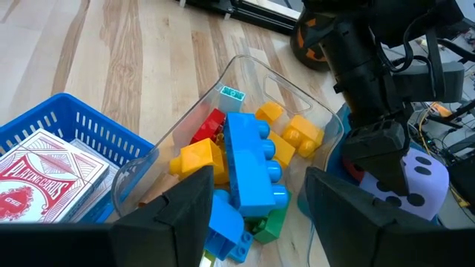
in-plane offset from the gripper's centerline to the green brick at [266, 231]:
Right: 2.1 centimetres / down: 13.7 centimetres
